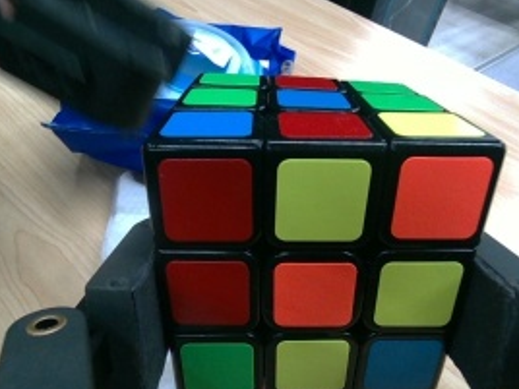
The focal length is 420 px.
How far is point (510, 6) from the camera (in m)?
3.108
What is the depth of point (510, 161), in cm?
34.3
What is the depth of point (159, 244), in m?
0.074
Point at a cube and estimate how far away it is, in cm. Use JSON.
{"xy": [312, 237], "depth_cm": 7.3}
